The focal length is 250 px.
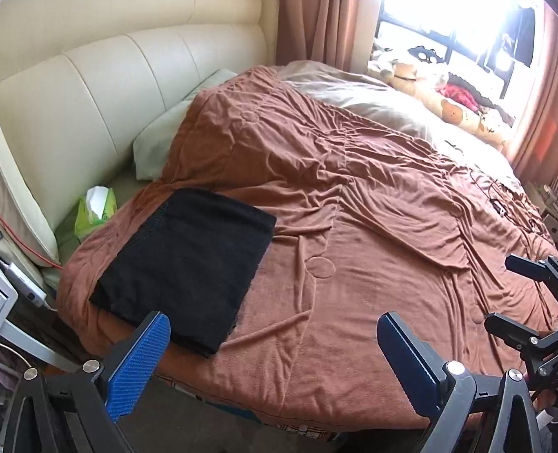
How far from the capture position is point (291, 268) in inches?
17.97

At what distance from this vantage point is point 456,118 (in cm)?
131.6

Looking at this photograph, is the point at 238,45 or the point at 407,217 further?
the point at 238,45

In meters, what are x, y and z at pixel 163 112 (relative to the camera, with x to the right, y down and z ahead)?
(-0.334, -0.340, 0.632)

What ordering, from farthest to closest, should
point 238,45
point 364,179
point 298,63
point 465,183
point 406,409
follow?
point 298,63, point 238,45, point 465,183, point 364,179, point 406,409

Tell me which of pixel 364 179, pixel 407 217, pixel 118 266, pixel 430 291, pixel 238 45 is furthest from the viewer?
pixel 238 45

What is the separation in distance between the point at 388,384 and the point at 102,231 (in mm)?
566

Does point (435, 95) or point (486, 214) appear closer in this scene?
point (486, 214)

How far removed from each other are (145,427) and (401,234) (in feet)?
3.523

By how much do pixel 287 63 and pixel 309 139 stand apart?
1.055 metres

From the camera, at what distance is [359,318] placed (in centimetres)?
39.0

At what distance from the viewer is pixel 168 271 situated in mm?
372

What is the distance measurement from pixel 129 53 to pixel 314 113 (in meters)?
0.662

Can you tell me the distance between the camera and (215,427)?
26.60 inches

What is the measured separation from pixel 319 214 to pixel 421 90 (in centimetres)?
146.4

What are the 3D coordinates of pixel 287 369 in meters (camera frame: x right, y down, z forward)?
(0.014, 0.204, 0.320)

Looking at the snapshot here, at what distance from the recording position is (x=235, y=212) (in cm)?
47.2

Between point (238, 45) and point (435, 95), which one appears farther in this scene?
point (435, 95)

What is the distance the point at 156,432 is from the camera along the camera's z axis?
61.0cm

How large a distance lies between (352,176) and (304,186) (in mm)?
156

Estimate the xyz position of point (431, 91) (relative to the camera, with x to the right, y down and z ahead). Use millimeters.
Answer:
(1046, -936, 1308)

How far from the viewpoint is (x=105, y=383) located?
58 mm

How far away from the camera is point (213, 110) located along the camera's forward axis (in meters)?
0.544
